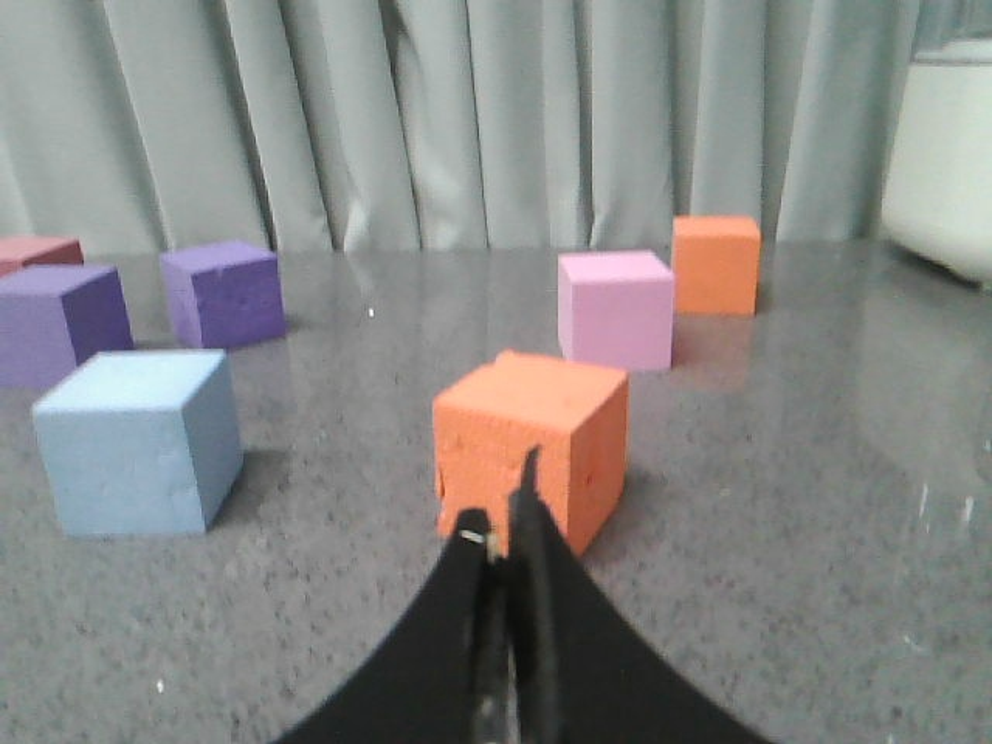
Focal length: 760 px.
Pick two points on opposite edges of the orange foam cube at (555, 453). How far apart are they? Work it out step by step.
Actual span ~ 8.2 cm
Edges: (435, 448), (624, 456)
Span in pixels = sqrt((624 - 435)**2 + (456 - 448)**2) = 189 px
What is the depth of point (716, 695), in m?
0.24
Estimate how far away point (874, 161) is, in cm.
74.4
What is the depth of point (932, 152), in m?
0.61
